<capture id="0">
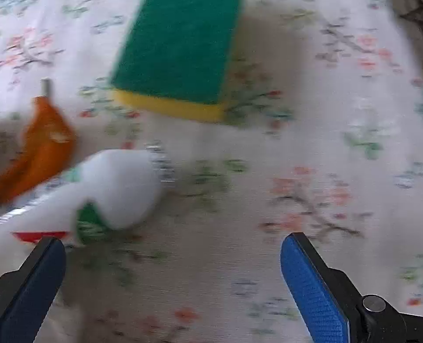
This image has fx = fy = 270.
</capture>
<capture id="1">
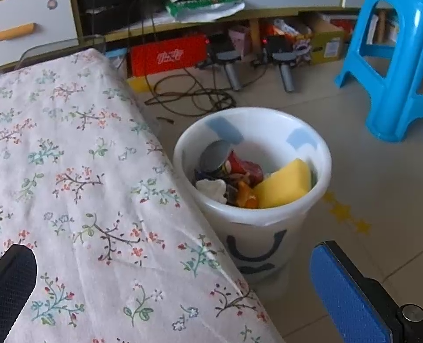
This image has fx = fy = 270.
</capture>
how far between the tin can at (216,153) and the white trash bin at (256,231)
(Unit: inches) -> roughly 5.6 inches
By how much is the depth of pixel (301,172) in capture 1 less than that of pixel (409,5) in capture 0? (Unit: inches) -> 7.4 inches
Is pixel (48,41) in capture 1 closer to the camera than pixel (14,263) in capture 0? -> no
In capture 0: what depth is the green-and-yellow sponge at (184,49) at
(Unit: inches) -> roughly 5.9 inches
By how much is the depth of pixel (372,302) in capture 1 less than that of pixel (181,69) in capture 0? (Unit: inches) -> 2.9 inches
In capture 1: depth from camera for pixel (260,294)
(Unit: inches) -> roughly 18.1 inches
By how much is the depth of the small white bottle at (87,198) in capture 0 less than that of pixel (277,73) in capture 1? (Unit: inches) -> 41.8 inches
